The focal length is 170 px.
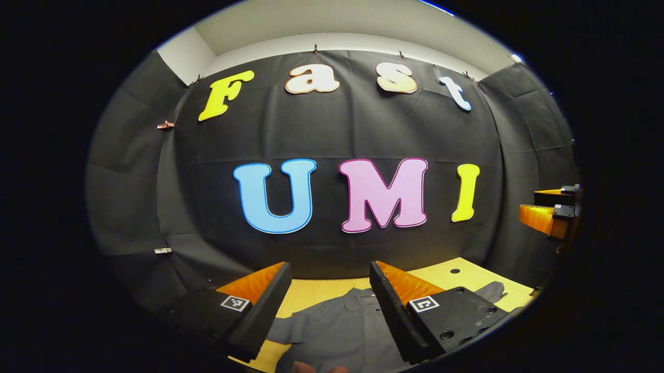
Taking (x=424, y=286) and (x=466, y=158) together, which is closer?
(x=424, y=286)

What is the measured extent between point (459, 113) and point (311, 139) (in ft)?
2.503

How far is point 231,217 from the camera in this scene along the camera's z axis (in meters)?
0.603

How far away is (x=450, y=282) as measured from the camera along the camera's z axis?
479mm

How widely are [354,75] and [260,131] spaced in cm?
50.9

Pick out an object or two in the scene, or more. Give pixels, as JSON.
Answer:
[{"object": "garment", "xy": [337, 326]}, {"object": "yellow wooden table", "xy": [461, 277]}]

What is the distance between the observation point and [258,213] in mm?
602

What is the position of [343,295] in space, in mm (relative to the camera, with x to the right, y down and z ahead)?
(49, 482, 546)

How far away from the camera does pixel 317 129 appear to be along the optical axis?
1.924 ft

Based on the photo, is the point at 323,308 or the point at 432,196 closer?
the point at 323,308

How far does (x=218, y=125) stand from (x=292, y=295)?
0.903 metres

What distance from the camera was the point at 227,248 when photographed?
0.624 meters

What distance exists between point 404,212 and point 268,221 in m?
0.536

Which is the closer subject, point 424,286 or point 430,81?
point 424,286

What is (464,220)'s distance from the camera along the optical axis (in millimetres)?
620

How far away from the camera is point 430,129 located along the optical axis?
57.9 cm

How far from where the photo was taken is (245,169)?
1.903 feet

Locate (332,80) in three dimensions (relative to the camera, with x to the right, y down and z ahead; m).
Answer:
(0.003, -0.550, 0.579)
